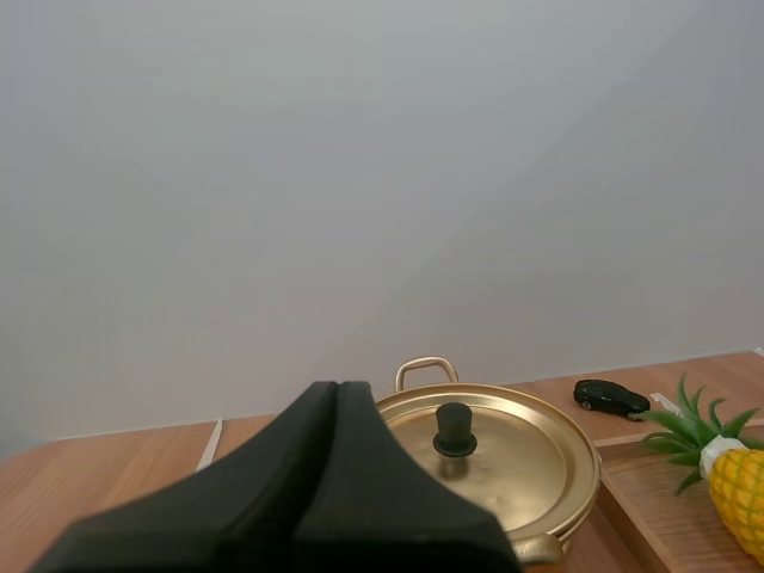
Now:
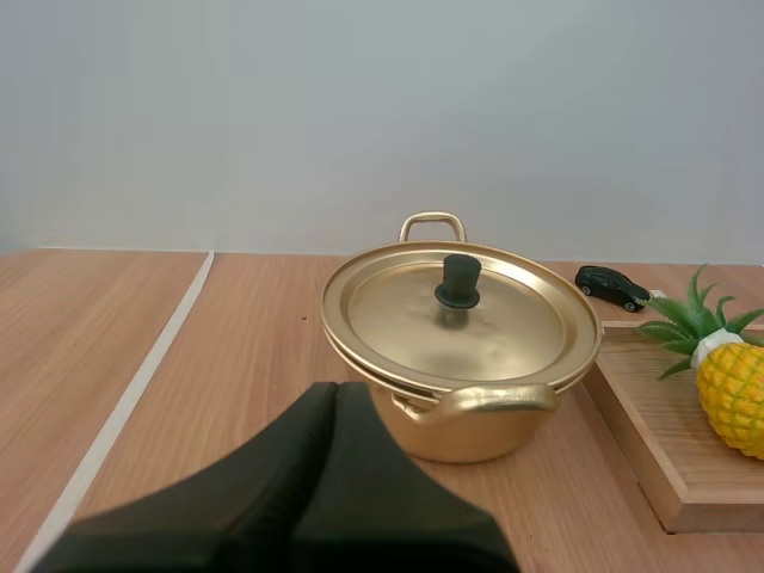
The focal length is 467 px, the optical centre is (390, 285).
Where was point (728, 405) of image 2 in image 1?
[745, 520]
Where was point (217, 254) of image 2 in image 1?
[225, 422]
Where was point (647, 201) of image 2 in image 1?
[624, 309]
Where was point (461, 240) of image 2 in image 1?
[453, 381]
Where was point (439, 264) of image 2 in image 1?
[435, 410]
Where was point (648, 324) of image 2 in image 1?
[651, 436]
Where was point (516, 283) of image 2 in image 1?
[511, 418]
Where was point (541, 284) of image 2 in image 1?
[535, 416]
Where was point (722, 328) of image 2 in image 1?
[719, 435]
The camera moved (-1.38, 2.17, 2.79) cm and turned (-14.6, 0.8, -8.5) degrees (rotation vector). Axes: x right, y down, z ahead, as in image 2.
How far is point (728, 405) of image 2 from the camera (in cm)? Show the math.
Same point in image 1: (745, 520)
Lens distortion: small
With the camera's turn undone = (745, 520) rotated by (14.6, -0.8, 8.5) degrees = (675, 427)
Parallax in x = 675 - 728 = -53 px
Pixels from centre = 675 - 390 = 285 px
Depth = (focal length · move right - pixels from centre · move ahead) / parallax = (467 · (-1.38) - 285 · 2.79) / (-53) = (-644.46 - 795.15) / (-53) = -1439.61 / (-53) = 27.2 cm
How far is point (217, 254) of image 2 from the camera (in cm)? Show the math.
Same point in image 1: (225, 422)
Lens distortion: small
With the camera's turn undone = (225, 422) rotated by (14.6, -0.8, 8.5) degrees = (214, 275)
Parallax in y = 275 - 254 = 21 px
Pixels from centre = 275 - 285 = -10 px
Depth = (focal length · move down - pixels from centre · move ahead) / parallax = (467 · 2.17 - (-10) · 2.79) / 21 = (1013.39 - (-27.9)) / 21 = 1041.29 / 21 = 49.6 cm
